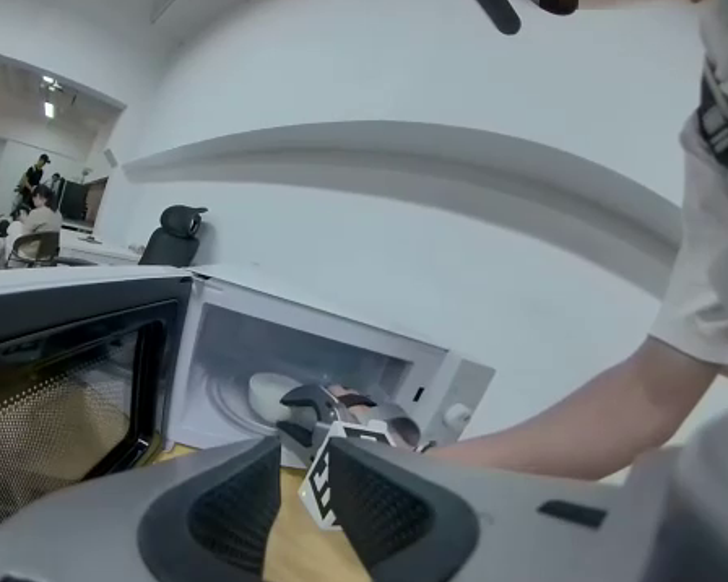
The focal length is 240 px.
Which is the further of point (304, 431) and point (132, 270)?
point (304, 431)

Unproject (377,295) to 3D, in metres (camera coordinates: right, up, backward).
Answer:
(0.043, -0.012, -0.758)

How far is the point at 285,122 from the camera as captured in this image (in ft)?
2.502

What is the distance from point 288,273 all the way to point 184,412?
67.3 centimetres

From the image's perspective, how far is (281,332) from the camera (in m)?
0.532

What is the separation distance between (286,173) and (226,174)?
42.5 cm

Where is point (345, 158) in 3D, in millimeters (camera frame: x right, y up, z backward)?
(-52, 480, -845)

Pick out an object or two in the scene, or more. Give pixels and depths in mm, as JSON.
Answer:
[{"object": "bowl", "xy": [270, 387], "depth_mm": 337}]

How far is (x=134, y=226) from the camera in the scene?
147.9 cm

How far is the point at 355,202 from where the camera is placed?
2.673 feet

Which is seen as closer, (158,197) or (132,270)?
(132,270)

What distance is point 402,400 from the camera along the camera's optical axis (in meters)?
0.340

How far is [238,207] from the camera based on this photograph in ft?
3.324

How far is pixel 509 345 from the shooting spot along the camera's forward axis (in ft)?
2.044

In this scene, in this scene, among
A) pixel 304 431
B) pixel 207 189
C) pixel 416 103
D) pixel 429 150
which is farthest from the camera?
pixel 207 189

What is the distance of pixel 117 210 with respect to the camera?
1.724m

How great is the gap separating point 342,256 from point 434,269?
0.294 metres

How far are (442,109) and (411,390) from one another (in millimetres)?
666
